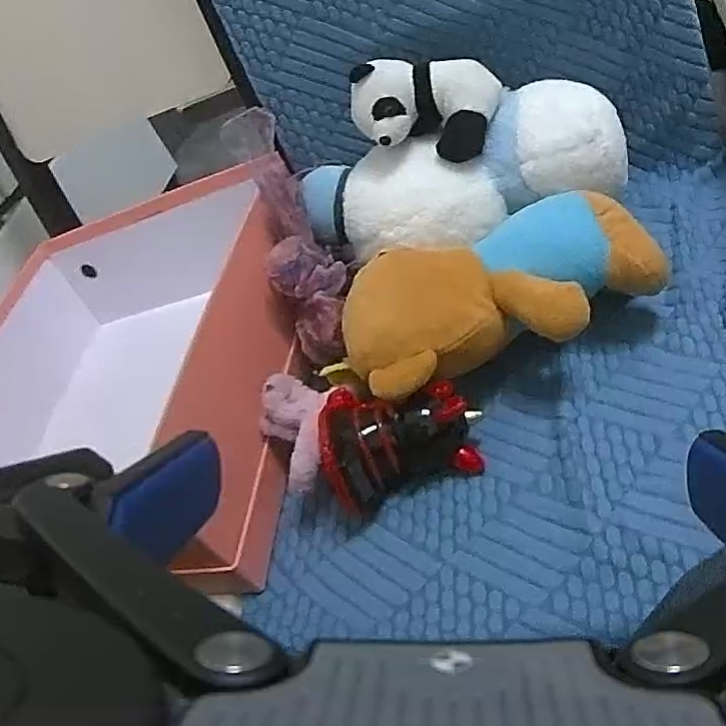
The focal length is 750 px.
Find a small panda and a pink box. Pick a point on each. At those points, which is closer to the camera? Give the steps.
Small panda: pixel (451, 100), depth ≈ 46.4 cm
Pink box: pixel (144, 325), depth ≈ 65.0 cm
Compare the depths: 46.4 < 65.0
Answer: small panda
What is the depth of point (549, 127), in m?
0.450
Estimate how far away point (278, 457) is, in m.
0.418
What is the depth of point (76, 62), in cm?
57.5
